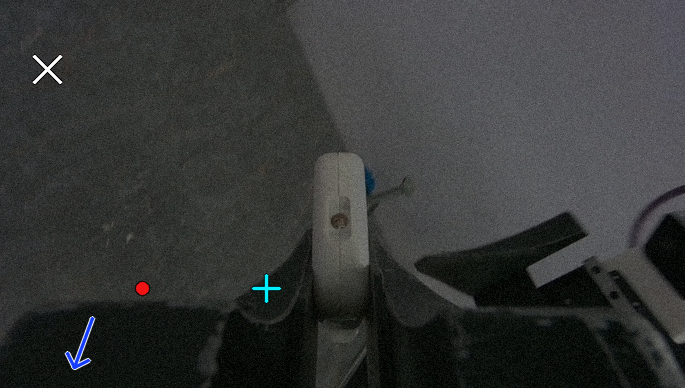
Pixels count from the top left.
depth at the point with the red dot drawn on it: 0.38 metres
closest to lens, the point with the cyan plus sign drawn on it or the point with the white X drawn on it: the point with the cyan plus sign drawn on it
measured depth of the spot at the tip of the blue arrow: 0.03 metres
